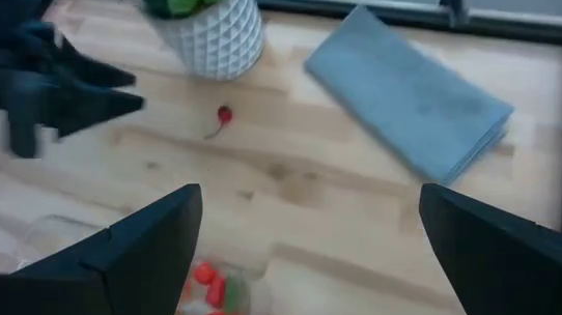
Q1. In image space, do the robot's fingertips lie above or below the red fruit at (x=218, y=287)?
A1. above

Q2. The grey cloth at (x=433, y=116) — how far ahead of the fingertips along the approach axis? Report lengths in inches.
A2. 11.4

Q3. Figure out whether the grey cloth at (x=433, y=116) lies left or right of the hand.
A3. right

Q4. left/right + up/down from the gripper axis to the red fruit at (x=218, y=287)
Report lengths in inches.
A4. 3.4 to the left; 8.5 down

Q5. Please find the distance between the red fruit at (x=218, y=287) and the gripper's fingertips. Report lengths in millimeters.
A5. 296

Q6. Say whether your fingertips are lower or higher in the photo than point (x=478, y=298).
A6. higher

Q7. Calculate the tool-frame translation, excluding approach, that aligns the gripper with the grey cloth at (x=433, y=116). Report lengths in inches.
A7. 6.3 to the right; 2.3 down

